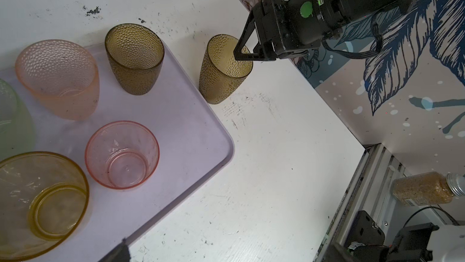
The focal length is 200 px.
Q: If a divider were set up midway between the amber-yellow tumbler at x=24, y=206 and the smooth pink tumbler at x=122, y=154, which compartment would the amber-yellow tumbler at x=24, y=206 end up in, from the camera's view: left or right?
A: left
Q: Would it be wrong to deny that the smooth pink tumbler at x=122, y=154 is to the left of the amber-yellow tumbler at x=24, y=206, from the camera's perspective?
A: no
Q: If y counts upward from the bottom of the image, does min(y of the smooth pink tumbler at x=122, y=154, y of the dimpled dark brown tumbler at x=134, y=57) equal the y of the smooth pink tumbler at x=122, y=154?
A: yes
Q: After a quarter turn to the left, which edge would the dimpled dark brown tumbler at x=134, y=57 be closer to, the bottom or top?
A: bottom
